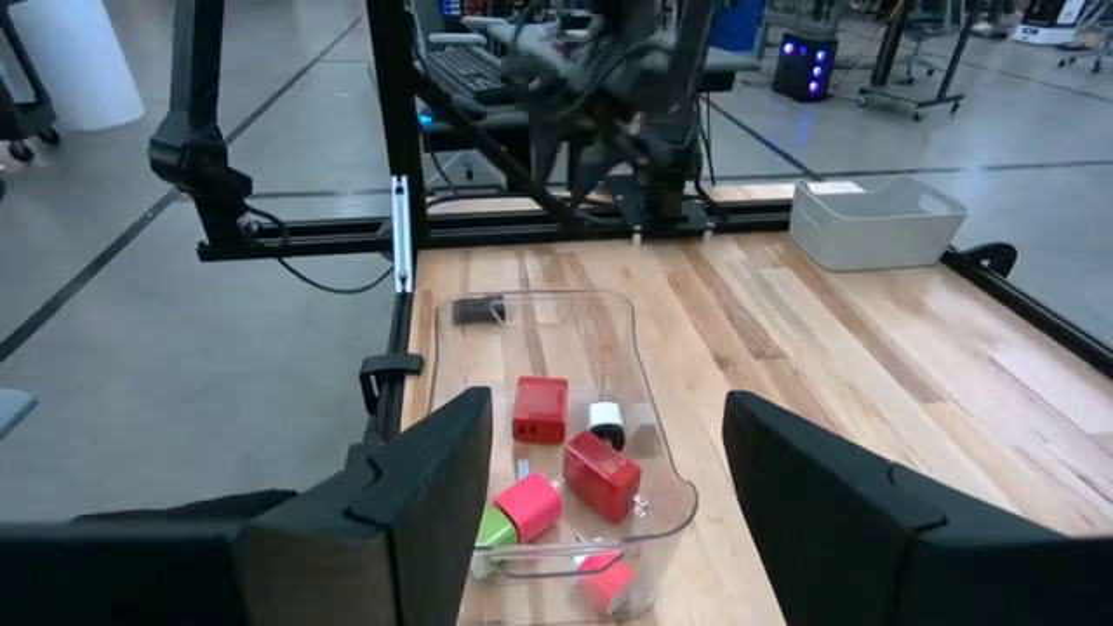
The red block at pixel (543, 392) is roughly 4.4 cm across.
Of the red block at pixel (543, 392) and the white bin at pixel (879, 228), the one in front from the camera's view is the red block.
distance from the red block at pixel (543, 392) to the white bin at pixel (879, 228) is roughly 51.3 cm
